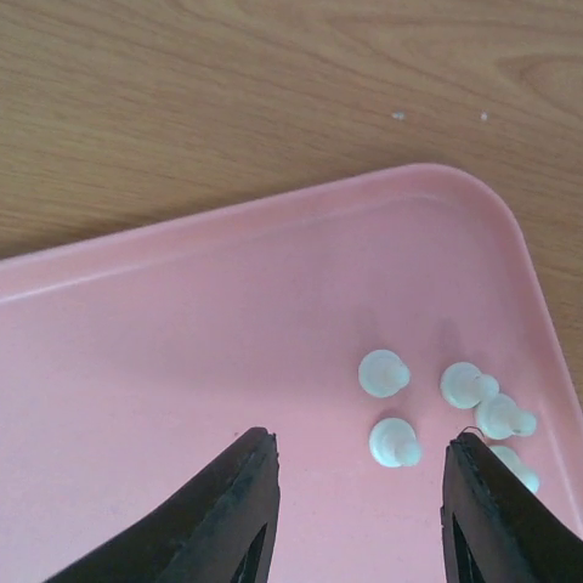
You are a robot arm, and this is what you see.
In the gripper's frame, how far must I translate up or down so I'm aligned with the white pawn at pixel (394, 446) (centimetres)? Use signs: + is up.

-4.2

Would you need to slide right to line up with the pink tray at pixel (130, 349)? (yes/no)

No.

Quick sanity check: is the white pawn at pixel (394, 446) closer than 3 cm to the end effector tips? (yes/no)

No.

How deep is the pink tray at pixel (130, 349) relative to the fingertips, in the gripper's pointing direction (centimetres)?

5.2

